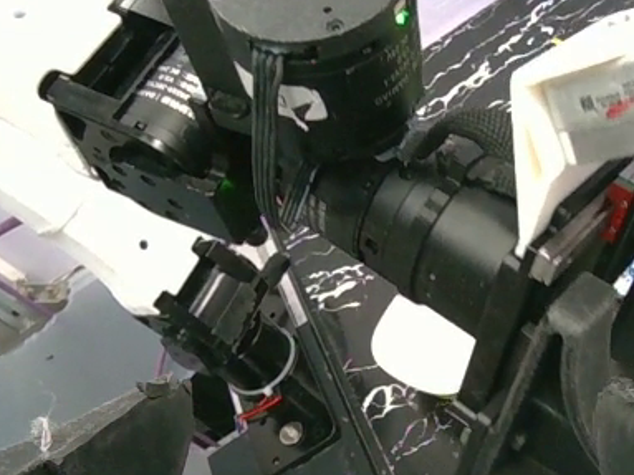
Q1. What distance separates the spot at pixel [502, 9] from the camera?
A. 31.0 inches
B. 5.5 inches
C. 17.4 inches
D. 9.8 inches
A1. A

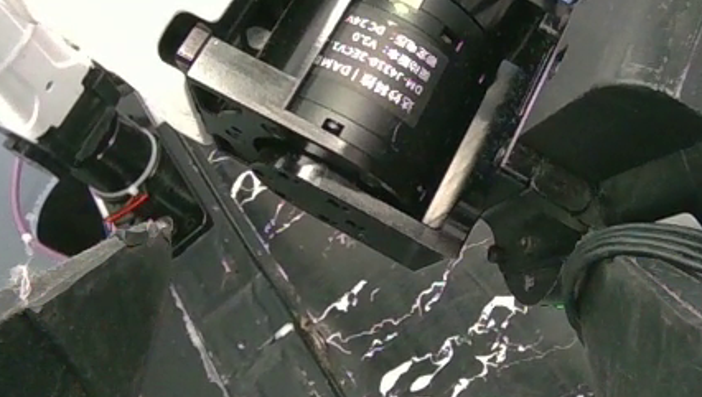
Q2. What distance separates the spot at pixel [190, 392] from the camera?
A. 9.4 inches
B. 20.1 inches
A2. B

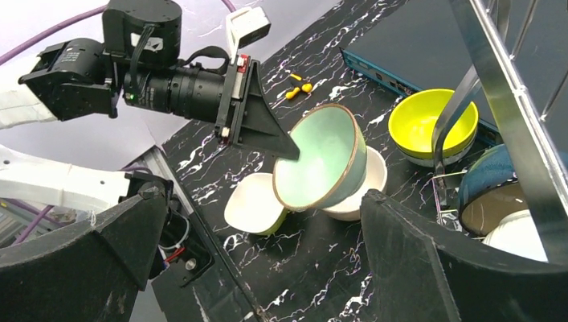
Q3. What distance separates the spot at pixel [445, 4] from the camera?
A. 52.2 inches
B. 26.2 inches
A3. B

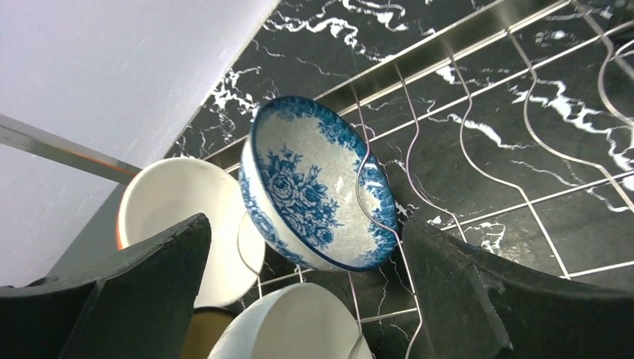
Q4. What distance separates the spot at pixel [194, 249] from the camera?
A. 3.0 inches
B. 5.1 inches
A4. B

